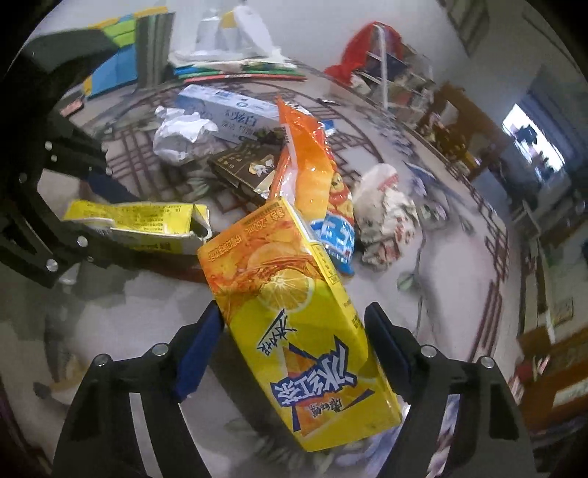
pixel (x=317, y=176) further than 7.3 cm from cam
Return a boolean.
true
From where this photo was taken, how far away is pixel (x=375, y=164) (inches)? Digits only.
11.9
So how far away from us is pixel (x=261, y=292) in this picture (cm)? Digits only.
10.2
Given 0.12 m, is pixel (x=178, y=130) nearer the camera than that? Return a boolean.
false
